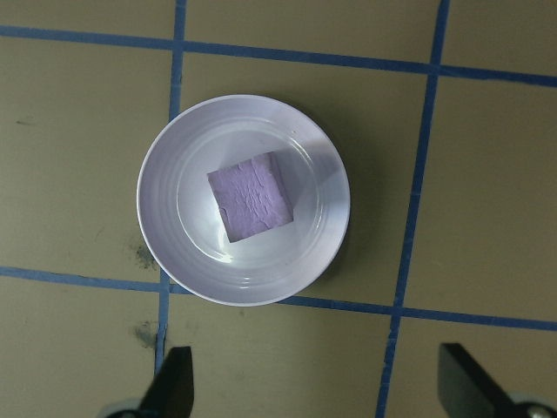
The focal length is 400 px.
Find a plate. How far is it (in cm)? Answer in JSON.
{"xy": [265, 267], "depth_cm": 40.4}
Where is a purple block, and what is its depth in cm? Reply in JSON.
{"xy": [248, 189], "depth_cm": 33.7}
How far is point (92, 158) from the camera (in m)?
0.398
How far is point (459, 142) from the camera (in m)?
0.384
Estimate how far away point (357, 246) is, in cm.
40.3
